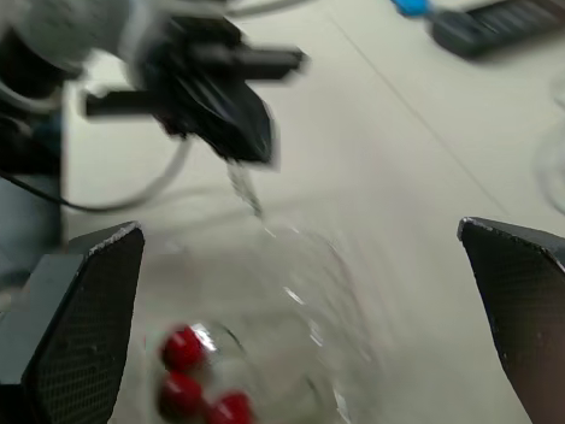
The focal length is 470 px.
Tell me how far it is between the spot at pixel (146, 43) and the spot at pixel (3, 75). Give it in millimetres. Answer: 155 millimetres
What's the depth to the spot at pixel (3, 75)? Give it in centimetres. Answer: 32.5 centimetres
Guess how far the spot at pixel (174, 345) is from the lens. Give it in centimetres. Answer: 33.4 centimetres
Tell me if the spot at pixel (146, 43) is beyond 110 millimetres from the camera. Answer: yes
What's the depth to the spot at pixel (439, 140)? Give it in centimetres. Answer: 50.3 centimetres
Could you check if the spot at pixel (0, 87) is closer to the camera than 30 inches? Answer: yes
